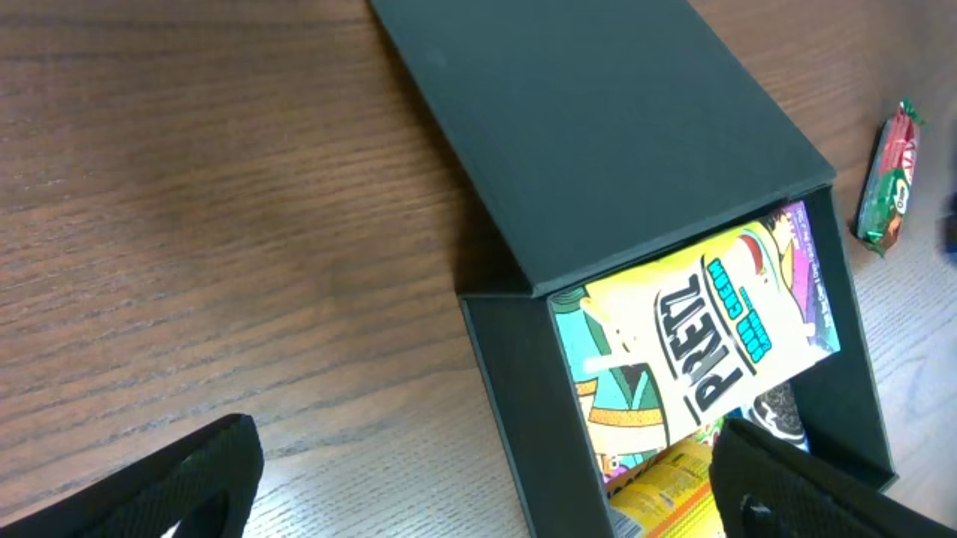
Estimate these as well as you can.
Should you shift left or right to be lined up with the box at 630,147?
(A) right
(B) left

A

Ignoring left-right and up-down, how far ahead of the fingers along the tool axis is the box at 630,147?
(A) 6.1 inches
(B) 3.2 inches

A

